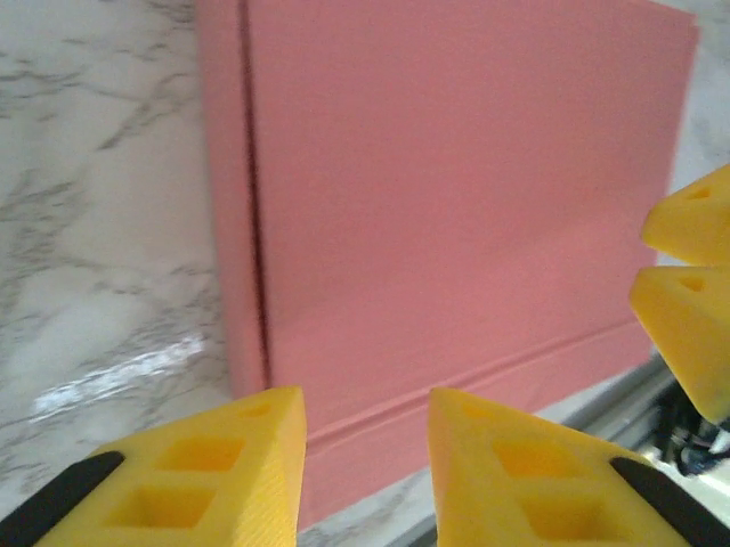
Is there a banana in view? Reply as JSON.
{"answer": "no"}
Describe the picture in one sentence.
Yellow gripper fingers are held over a flat pink box-like object on a white and grey marbled surface, with another pair of yellow fingers at the right edge.
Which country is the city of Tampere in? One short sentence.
Tampere is in Finland.
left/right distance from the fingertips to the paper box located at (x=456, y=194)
Seen from the wrist camera, the paper box located at (x=456, y=194) is offset from the fingertips by 1.3 in to the right.
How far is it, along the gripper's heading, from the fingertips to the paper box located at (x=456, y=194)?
For the fingertips to be even with the paper box located at (x=456, y=194), the arm must advance 3.6 in.
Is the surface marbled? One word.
Yes
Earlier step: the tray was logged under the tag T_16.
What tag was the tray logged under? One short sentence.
The tray was logged under the tag T_16.
